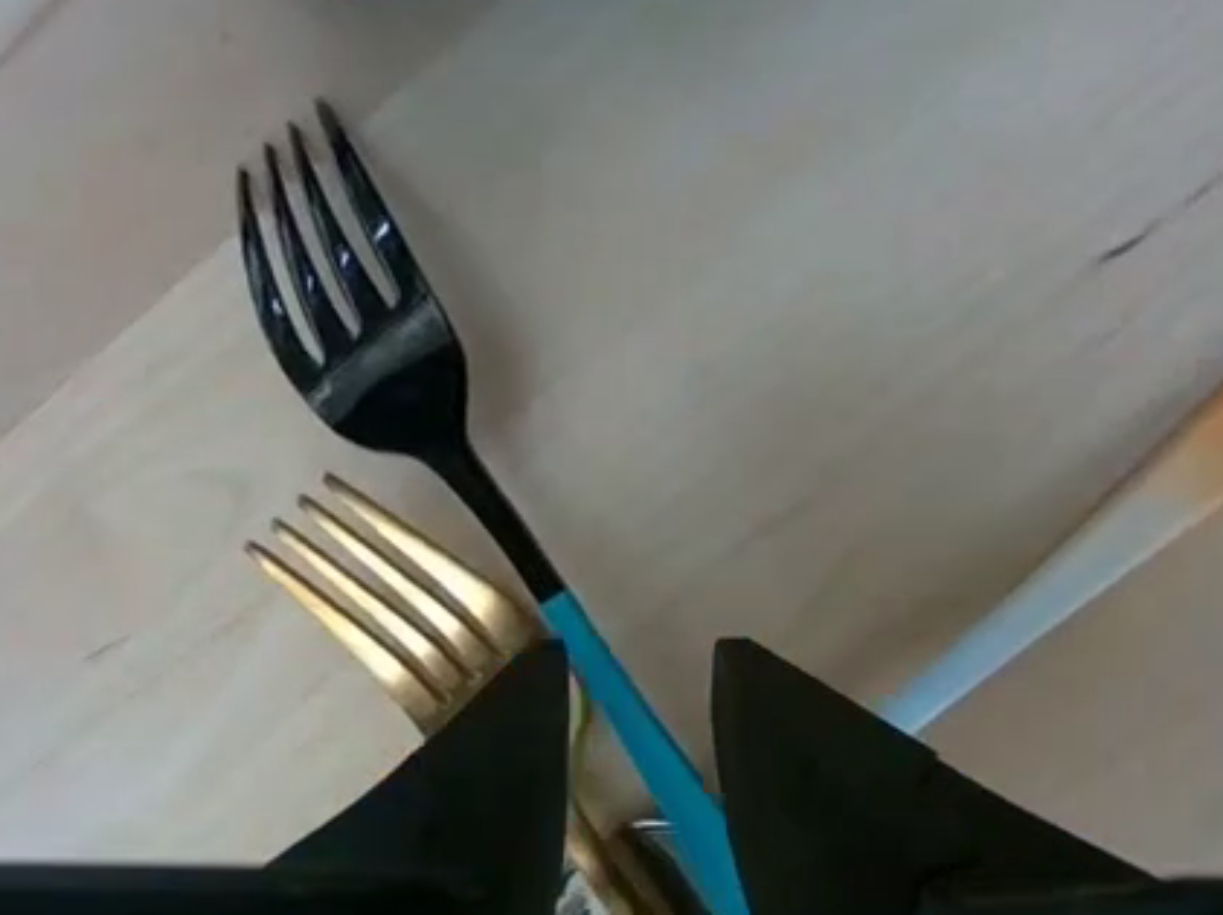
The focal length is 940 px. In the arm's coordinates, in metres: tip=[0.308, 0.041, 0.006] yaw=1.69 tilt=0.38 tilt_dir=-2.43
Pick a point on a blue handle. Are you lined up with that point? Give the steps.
Blue handle: at (666, 768)
Going straight down, the gripper lands at: (654, 648)
Gap right in the image ≈ 0.002 m
Gap up in the image ≈ -0.014 m
Image right, in the arm's axes = (cos(yaw), sin(yaw)) = (cos(1.69), sin(1.69)) = (-0.119, 0.993)
Image up, in the arm's axes = (-sin(yaw), cos(yaw)) = (-0.993, -0.119)
Move = gap right · image right + gap up · image up = 0.002 · (-0.119, 0.993) + (-0.014) · (-0.993, -0.119) = (0.014, 0.004) m
Target = tip + move = (0.308, 0.041) + (0.014, 0.004) = (0.322, 0.045) m
Length of the move = √(0.014² + 0.004²) = 0.015 m
Lined up (within 0.02 m)? 0.015 < 0.02, so yes
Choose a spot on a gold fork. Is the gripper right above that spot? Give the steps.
Gold fork: at (434, 643)
Going straight down, the gripper lands at: (654, 648)
Gap right in the image ≈ -0.030 m
Gap up in the image ≈ 0.001 m
Image right, in the arm's axes = (cos(yaw), sin(yaw)) = (cos(1.69), sin(1.69)) = (-0.119, 0.993)
Image up, in the arm's axes = (-sin(yaw), cos(yaw)) = (-0.993, -0.119)
Move = gap right · image right + gap up · image up = -0.030 · (-0.119, 0.993) + 0.001 · (-0.993, -0.119) = (0.003, -0.030) m
Target = tip + move = (0.308, 0.041) + (0.003, -0.030) = (0.311, 0.011) m
Length of the move = √(0.003² + (-0.030)²) = 0.030 m
Lined up (within 0.02 m)? 0.030 ≥ 0.02, so no
